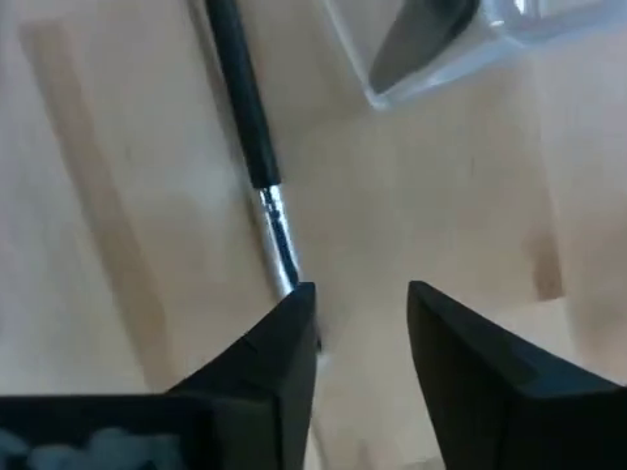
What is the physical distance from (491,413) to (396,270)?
66 millimetres

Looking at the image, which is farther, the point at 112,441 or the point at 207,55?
the point at 207,55

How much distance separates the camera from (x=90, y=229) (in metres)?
0.124

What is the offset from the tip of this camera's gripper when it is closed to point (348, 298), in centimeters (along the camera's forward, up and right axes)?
(2.0, -0.2, -0.4)

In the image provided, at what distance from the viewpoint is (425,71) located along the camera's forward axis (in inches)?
4.50

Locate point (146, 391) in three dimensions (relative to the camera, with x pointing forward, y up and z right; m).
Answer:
(0.133, -0.048, -0.051)

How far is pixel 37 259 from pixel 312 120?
0.089m

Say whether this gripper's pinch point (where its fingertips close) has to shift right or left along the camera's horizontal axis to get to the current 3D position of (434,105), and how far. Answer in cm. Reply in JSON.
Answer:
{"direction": "right", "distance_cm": 1.9}

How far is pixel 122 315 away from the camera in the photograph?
0.128 m

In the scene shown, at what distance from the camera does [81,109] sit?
4.62 inches

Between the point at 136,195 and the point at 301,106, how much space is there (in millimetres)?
53

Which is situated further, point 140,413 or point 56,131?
point 56,131

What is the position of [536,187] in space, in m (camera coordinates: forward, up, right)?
(0.123, 0.014, 0.067)

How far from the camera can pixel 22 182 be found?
0.121 metres

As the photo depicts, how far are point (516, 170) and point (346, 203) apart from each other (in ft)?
0.168

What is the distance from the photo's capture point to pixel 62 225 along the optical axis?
123 millimetres

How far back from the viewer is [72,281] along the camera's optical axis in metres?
0.126

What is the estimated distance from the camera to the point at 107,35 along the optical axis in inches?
4.50

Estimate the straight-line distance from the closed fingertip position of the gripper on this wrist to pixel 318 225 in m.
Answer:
0.028

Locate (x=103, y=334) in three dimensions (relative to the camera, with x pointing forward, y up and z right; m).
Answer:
(0.129, -0.030, -0.063)

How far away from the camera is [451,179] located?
0.122 m

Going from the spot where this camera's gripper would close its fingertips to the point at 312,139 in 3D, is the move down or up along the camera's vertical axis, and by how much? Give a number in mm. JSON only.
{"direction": "up", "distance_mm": 45}

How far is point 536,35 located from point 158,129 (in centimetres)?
10.9

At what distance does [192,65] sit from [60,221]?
0.191 feet
